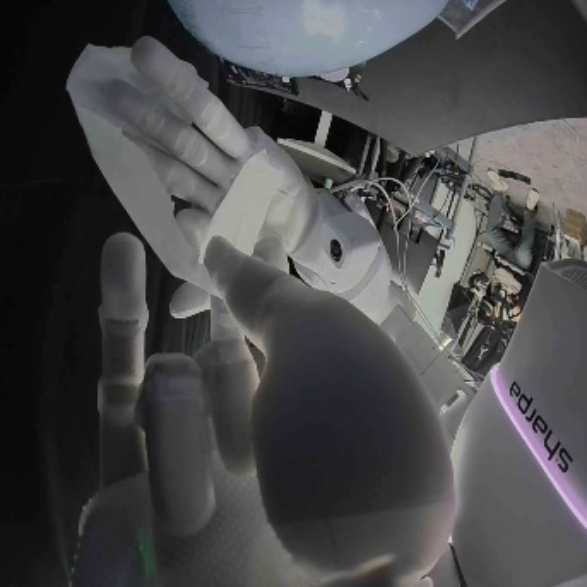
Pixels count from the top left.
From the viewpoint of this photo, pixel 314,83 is 474mm away.
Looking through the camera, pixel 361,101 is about 480mm away.
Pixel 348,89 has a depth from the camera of 436mm.
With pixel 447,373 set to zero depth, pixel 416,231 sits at 1044mm.
